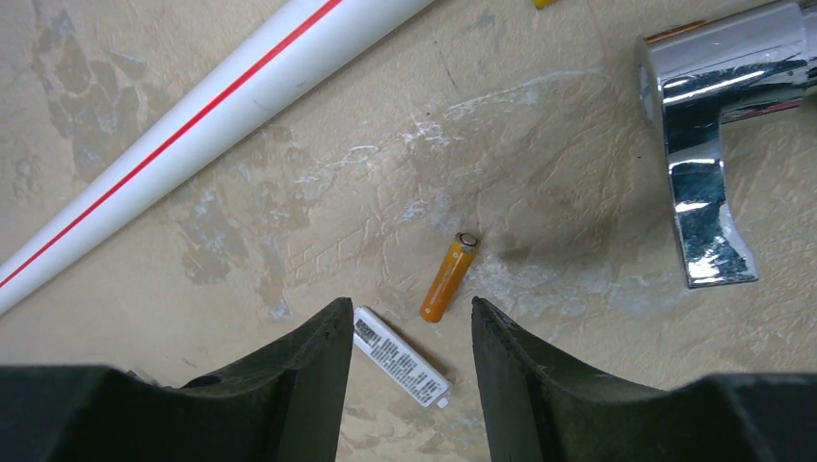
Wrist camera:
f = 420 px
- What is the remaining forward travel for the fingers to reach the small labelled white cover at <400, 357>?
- 0.5 in.
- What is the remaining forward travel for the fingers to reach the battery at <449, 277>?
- 0.8 in.
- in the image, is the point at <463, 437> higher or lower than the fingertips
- Lower.
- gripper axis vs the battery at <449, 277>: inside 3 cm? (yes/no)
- Yes.
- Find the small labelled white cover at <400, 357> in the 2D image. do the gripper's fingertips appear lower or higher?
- Higher.
